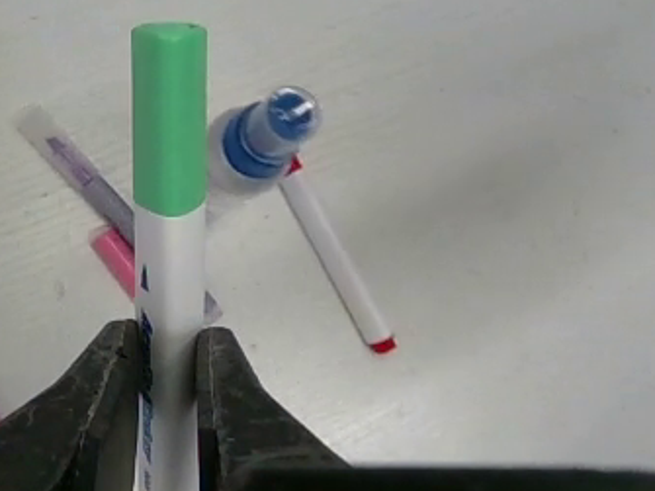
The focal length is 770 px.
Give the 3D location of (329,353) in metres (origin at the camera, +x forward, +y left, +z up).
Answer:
(0.357, 0.000, -0.049)

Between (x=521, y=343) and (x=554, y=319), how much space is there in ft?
0.071

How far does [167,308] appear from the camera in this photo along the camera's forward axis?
0.435ft

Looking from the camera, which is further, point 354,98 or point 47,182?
point 354,98

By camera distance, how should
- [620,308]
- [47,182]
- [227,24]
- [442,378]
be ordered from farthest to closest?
[620,308], [442,378], [227,24], [47,182]

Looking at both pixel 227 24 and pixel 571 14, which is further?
pixel 571 14

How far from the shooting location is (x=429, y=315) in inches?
14.81

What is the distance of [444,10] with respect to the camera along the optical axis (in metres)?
0.393

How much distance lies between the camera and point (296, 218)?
0.357 meters

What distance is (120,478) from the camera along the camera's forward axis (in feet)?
0.349

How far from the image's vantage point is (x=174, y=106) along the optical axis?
12.0cm

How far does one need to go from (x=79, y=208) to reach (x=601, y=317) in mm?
263

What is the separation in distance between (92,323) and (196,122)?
0.719 ft

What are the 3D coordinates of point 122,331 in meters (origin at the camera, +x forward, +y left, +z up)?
(0.136, 0.037, -0.016)

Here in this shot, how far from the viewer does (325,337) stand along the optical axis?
35.7 cm

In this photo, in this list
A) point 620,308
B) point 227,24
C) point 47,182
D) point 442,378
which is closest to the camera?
point 47,182

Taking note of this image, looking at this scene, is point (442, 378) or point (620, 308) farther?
point (620, 308)

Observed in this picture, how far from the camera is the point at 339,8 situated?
14.69 inches

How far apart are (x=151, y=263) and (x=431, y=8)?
11.67 inches

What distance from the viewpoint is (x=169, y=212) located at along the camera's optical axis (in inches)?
4.95

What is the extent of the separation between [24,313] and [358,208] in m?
0.160

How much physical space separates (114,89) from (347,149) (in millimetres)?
112

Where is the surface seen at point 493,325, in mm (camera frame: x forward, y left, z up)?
(388, -78, -39)
